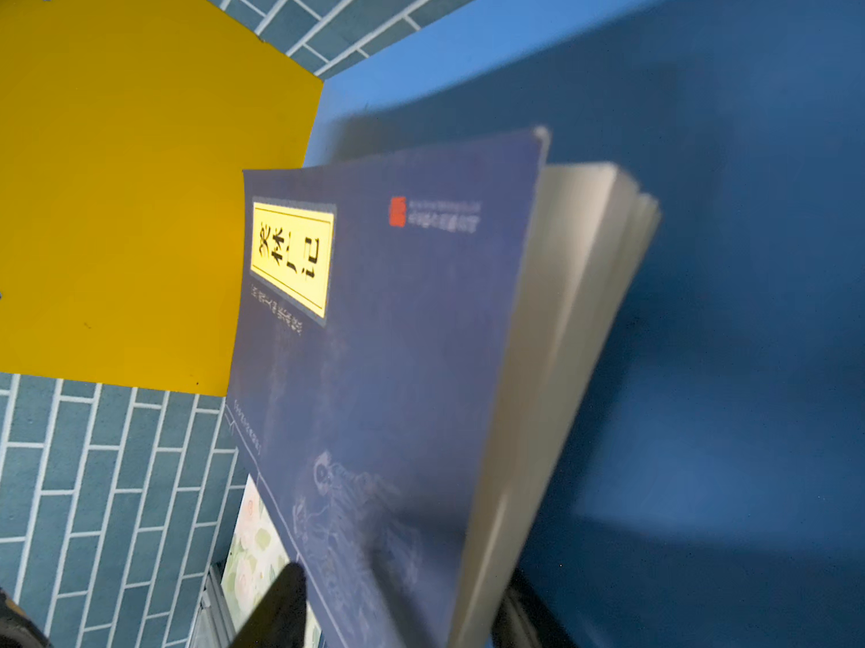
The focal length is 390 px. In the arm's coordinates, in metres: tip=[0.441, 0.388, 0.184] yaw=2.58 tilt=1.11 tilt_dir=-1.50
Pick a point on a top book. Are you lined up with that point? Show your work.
Top book: pixel (441, 267)
Where the gripper would land, going straight down: (386, 580)
Gap right in the image: about 0.036 m
Gap up in the image: about 0.059 m
Image right, in the arm's axes = (cos(yaw), sin(yaw)) = (cos(2.58), sin(2.58)) = (-0.846, 0.533)
Image up, in the arm's axes = (-sin(yaw), cos(yaw)) = (-0.533, -0.846)
Move = gap right * image right + gap up * image up = 0.036 * (-0.846, 0.533) + 0.059 * (-0.533, -0.846) = (-0.062, -0.031) m
Target = tip + move = (0.441, 0.388) + (-0.062, -0.031) = (0.379, 0.357) m
Length of the move = sqrt((-0.062)^2 + (-0.031)^2) = 0.069 m
Lined up (within 0.02 m)? 0.069 >= 0.02, so no
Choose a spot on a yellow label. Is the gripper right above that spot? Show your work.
Yellow label: pixel (292, 233)
Where the gripper would land, going straight down: (386, 580)
Gap right in the image: about -0.049 m
Gap up in the image: about 0.116 m
Image right, in the arm's axes = (cos(yaw), sin(yaw)) = (cos(2.58), sin(2.58)) = (-0.846, 0.533)
Image up, in the arm's axes = (-sin(yaw), cos(yaw)) = (-0.533, -0.846)
Move = gap right * image right + gap up * image up = -0.049 * (-0.846, 0.533) + 0.116 * (-0.533, -0.846) = (-0.020, -0.124) m
Target = tip + move = (0.441, 0.388) + (-0.020, -0.124) = (0.421, 0.264) m
Length of the move = sqrt((-0.020)^2 + (-0.124)^2) = 0.126 m
Lined up (within 0.02 m)? 0.126 >= 0.02, so no
